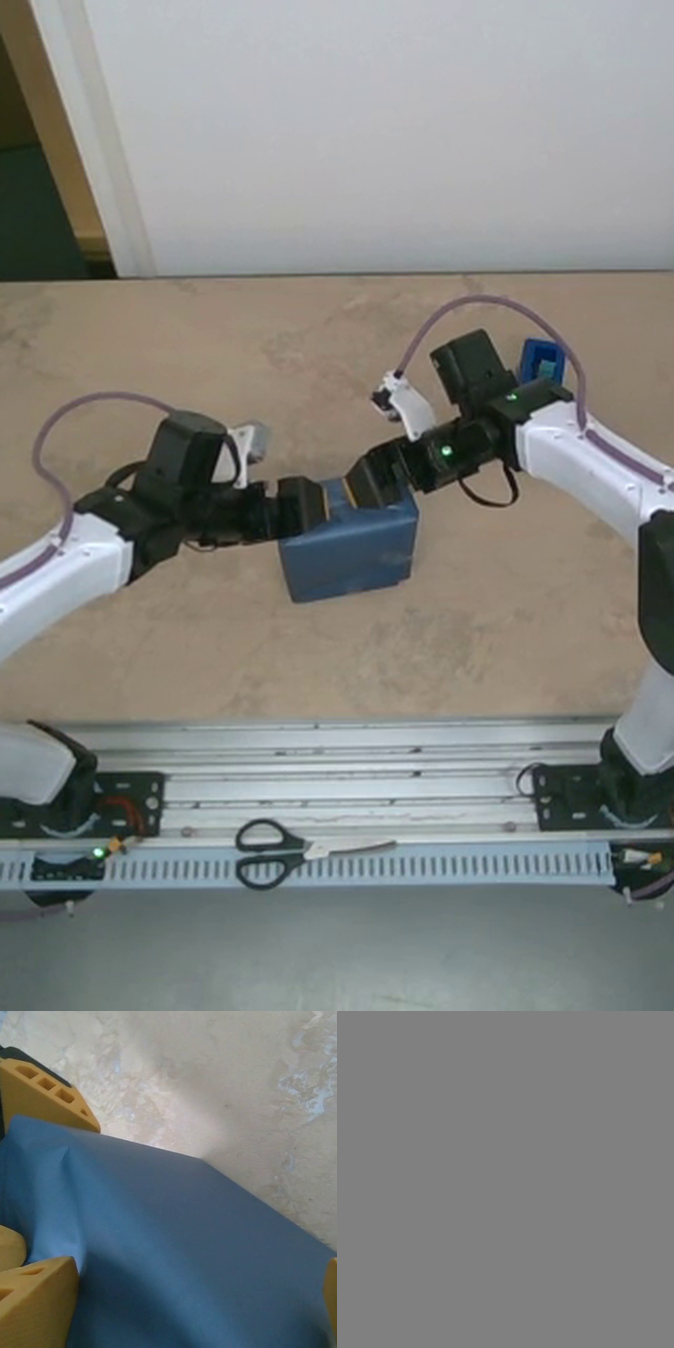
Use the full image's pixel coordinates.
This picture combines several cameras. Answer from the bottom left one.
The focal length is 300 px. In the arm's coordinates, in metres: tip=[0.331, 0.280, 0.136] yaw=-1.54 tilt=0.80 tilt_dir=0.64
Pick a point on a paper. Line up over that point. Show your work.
Paper: pixel (180, 1242)
Where the gripper would land: (202, 1272)
Error right in the picture ≈ -0.004 m
Error up in the picture ≈ 0.009 m
Picture right, in the arm's axes = (cos(yaw), sin(yaw)) = (cos(-1.54), sin(-1.54)) = (0.031, -1.000)
Picture up, in the arm's axes = (-sin(yaw), cos(yaw)) = (1.000, 0.031)
Move = error right · picture right + error up · picture up = -0.004 · (0.031, -1.000) + 0.009 · (1.000, 0.031) = (0.009, 0.004) m
New position = tip + move = (0.331, 0.280) + (0.009, 0.004) = (0.340, 0.284) m
Length of the move = √(0.009² + 0.004²) = 0.010 m
Lined up already (within 0.02 m)? 0.010 < 0.02, so yes
